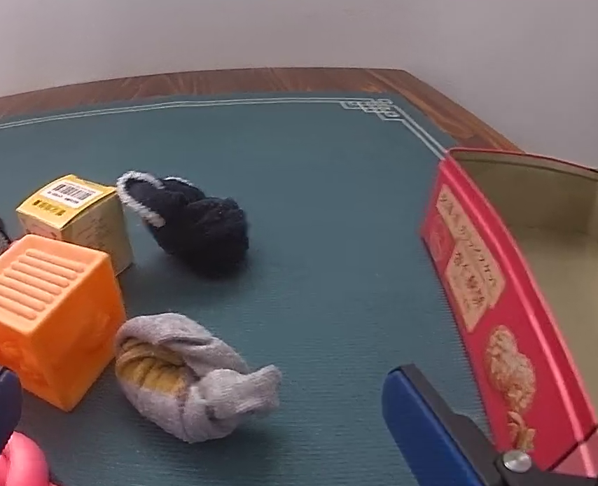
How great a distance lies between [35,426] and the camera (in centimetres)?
15.1

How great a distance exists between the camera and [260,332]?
21.3 centimetres

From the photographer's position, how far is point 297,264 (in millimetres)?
261

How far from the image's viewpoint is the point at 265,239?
28.0 centimetres

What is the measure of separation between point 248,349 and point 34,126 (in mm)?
458

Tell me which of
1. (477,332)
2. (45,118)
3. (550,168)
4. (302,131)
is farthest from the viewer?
(45,118)

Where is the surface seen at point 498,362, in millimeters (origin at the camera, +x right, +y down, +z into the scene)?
(93, 52, 176)

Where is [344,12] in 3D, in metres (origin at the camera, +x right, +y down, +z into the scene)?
(0.100, -0.405, 0.689)

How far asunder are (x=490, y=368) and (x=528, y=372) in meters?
0.032

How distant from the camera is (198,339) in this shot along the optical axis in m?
0.155

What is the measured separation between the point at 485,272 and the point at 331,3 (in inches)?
25.26

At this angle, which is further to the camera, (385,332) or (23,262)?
(385,332)

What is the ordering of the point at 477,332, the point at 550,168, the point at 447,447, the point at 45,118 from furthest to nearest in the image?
the point at 45,118
the point at 550,168
the point at 477,332
the point at 447,447

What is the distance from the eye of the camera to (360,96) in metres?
0.571

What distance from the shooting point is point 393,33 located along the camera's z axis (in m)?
0.722

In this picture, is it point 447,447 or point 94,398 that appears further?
point 94,398

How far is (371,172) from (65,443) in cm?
31.1

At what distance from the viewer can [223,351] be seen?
6.14 inches

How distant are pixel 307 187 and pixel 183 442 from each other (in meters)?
0.228

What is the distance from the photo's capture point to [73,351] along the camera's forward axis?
15.8cm

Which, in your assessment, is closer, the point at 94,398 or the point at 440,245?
the point at 94,398

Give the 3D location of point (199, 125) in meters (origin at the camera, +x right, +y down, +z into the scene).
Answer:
(-0.107, -0.131, 0.455)

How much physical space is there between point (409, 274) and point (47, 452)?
0.714ft
